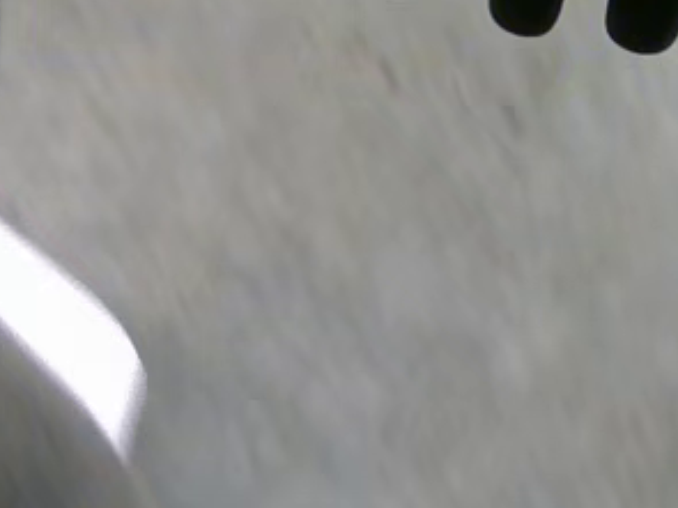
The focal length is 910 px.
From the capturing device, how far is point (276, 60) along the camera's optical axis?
509mm

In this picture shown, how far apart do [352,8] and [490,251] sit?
0.528 ft

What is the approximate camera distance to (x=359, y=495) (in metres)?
0.586

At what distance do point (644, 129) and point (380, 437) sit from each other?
24.7 centimetres

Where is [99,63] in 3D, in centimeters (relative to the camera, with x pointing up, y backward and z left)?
(10.1, -50.2, 12.8)

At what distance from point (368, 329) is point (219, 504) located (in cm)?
15.3

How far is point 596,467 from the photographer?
0.595m

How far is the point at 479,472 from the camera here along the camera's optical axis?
58.9 centimetres

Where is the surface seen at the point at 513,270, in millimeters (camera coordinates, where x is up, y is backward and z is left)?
(-11, -553, -107)

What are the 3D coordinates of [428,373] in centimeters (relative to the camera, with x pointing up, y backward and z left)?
(-7.6, -56.7, -5.7)

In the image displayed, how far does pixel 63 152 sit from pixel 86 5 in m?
0.079

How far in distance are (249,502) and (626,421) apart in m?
0.254

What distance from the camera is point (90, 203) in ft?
1.712

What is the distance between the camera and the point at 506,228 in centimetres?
54.5

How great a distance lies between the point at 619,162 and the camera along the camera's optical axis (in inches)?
21.25

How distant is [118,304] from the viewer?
537 millimetres

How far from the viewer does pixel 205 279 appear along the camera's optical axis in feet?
1.767

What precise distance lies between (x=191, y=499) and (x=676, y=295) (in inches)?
13.23
